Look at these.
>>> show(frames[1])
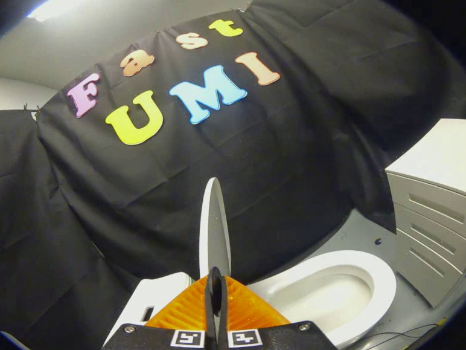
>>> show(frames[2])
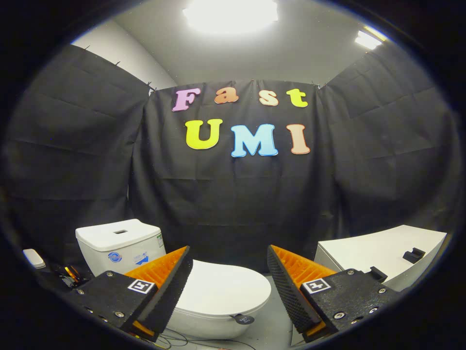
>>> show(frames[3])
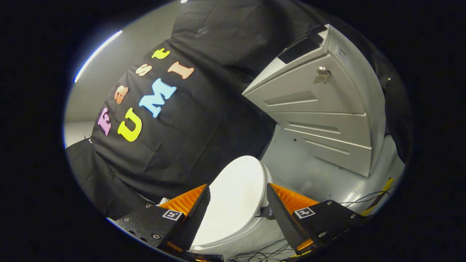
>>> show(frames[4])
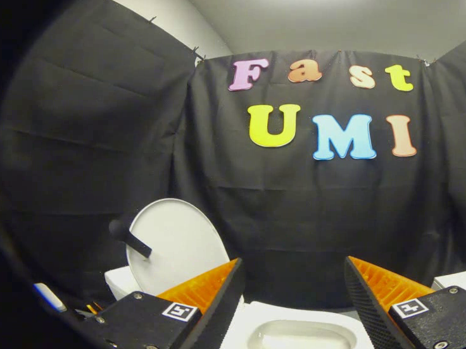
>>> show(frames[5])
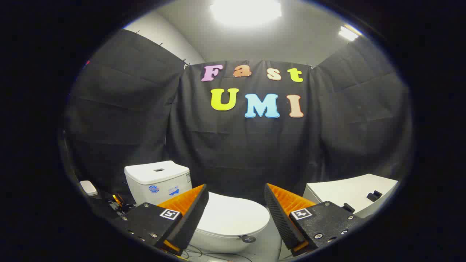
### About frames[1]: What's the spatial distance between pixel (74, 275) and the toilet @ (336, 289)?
About 111.6 cm

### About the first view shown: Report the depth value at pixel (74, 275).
About 62.7 cm

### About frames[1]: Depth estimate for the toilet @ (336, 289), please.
About 35.5 cm

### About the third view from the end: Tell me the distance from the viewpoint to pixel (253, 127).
About 124.8 cm

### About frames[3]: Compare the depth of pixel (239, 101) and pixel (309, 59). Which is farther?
Pixel (239, 101)

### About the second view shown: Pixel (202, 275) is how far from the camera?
About 47.9 cm

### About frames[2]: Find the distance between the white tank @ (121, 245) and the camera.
About 40.5 cm

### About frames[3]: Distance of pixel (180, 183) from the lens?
About 96.8 cm

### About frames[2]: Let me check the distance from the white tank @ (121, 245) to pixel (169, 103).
About 145.4 cm

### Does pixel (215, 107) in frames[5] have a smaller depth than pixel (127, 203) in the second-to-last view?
No

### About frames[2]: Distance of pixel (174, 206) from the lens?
About 118.1 cm

